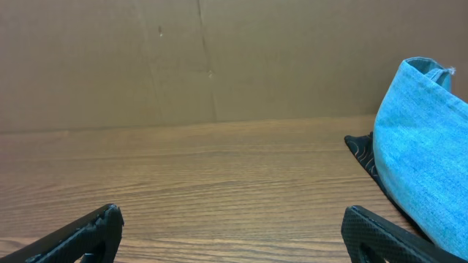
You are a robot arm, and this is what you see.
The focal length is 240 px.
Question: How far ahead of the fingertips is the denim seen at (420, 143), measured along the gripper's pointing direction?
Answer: 0.22m

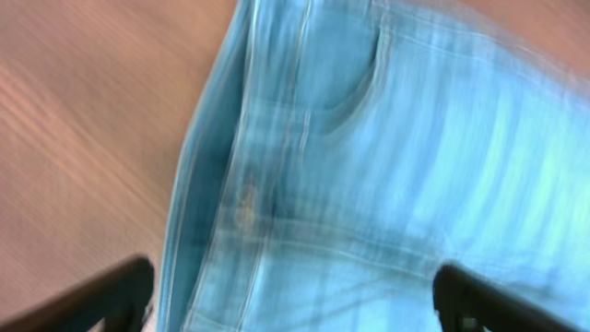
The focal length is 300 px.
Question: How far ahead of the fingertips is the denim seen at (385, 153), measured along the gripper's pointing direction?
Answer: 0.17m

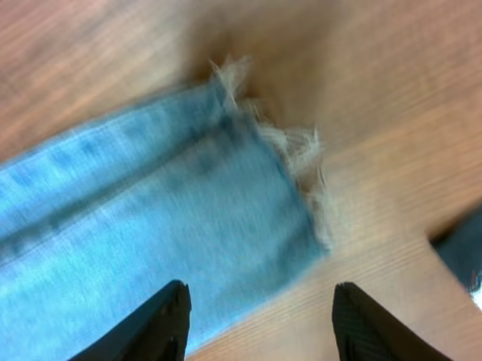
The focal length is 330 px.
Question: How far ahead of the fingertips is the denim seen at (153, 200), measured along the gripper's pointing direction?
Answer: 0.09m

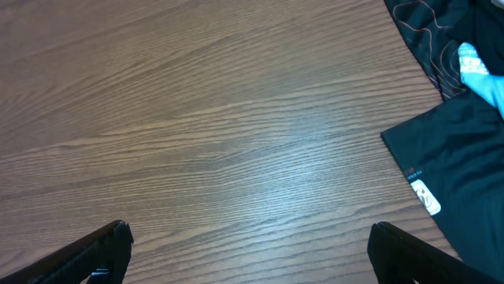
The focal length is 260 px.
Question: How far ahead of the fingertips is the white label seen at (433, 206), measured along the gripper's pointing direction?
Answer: 0.14m

